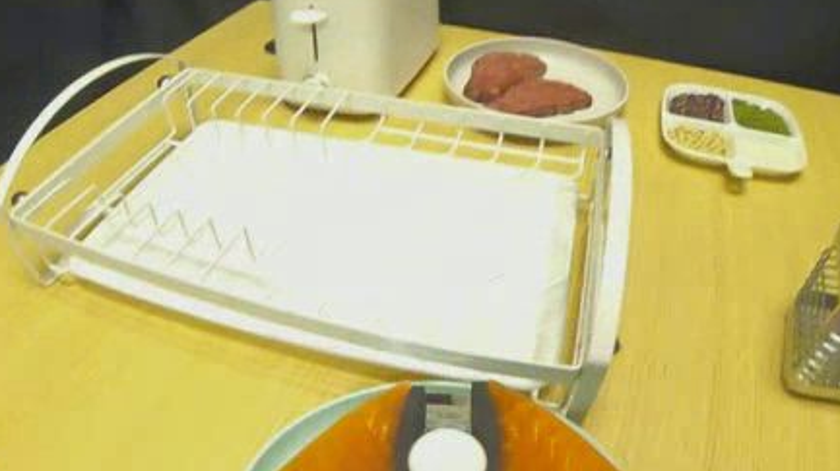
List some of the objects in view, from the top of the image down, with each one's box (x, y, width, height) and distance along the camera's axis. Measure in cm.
white round plate: [442, 37, 187, 85], 74.1 cm
reddish-brown food piece: [466, 50, 79, 55], 70.0 cm
reddish-brown food piece: [485, 78, 107, 38], 66.1 cm
white divided food tray: [660, 83, 147, 97], 61.4 cm

